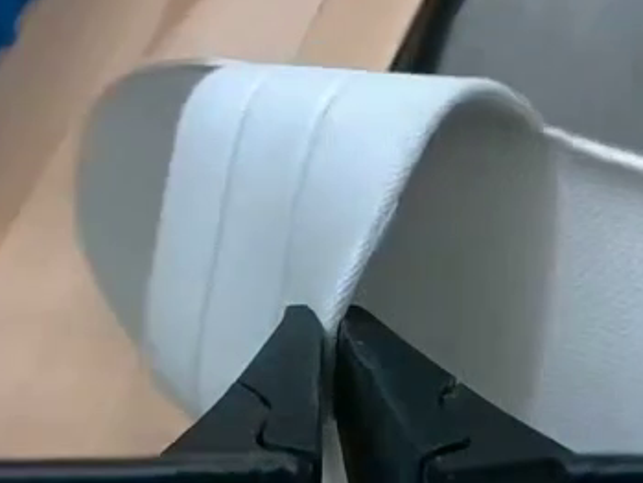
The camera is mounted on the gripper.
- Work out how far the spot at pixel (93, 52) is from the camera's viewpoint. Measure in millimeters.
= 309
- Work out how far the spot at pixel (450, 238) is from the camera's viewpoint. Measure in millimeters.
= 149
- Work out how far the spot at pixel (244, 166) is from the camera's viewpoint. Measure in millimeters.
= 128
- Work out how far the spot at pixel (46, 135) is from the camera's viewpoint. Measure in millimeters.
= 300
- Work out how far the spot at pixel (35, 306) is from the camera's viewpoint. Measure in millimeters.
= 288
